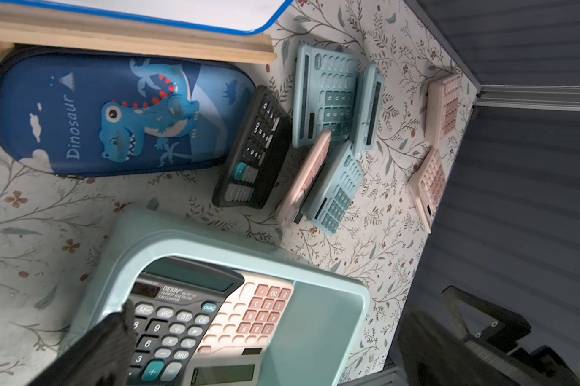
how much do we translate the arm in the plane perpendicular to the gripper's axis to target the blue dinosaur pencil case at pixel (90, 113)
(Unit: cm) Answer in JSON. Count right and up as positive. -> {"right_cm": -14.2, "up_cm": 1.7}
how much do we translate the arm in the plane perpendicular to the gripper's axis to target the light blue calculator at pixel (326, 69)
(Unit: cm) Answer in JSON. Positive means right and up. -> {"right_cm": 8.7, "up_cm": 2.2}
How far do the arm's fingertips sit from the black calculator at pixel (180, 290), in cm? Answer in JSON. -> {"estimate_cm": 20.6}
